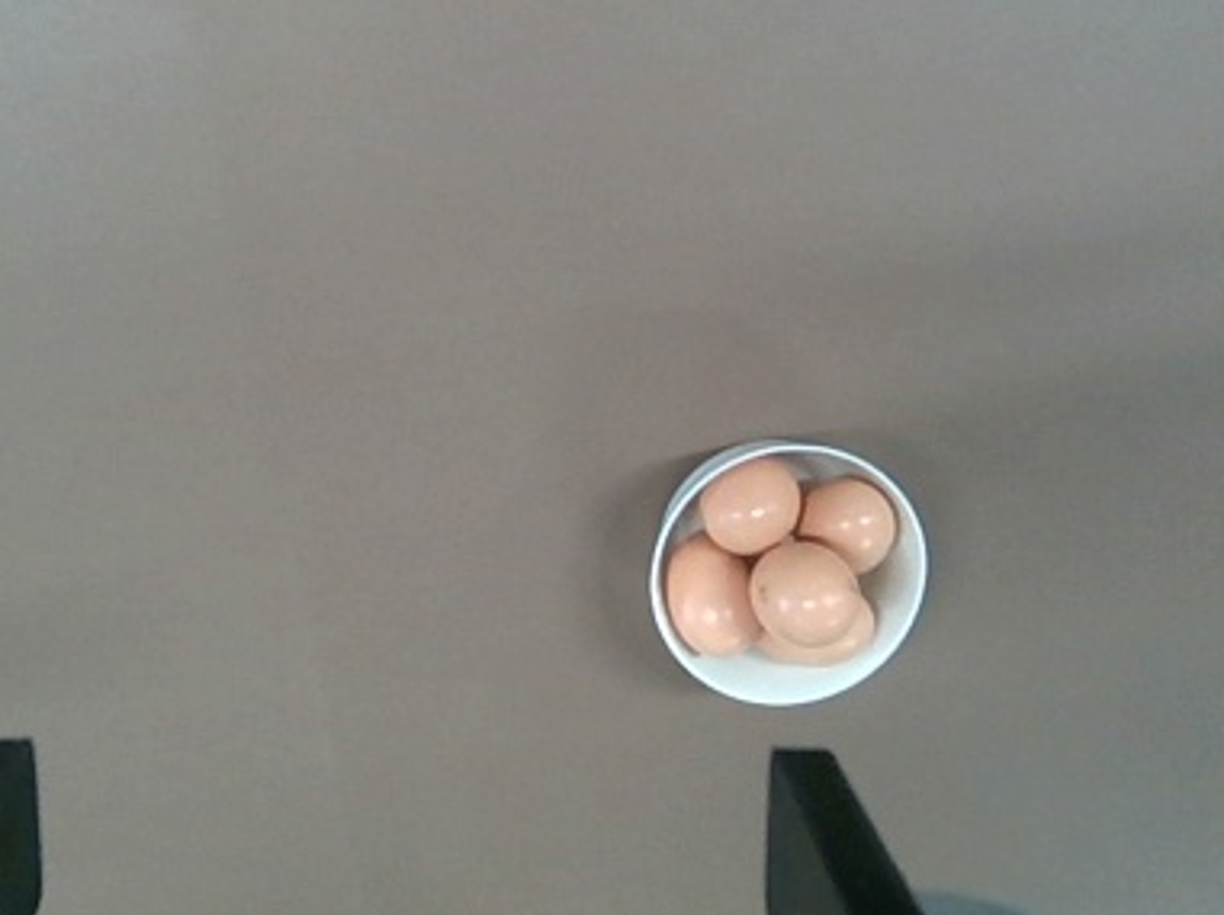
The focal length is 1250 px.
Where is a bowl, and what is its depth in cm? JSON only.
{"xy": [750, 679], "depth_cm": 53.3}
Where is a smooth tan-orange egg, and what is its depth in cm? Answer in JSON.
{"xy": [849, 512], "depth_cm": 52.2}
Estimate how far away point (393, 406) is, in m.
0.55
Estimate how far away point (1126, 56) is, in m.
0.53
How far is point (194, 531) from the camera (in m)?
0.56
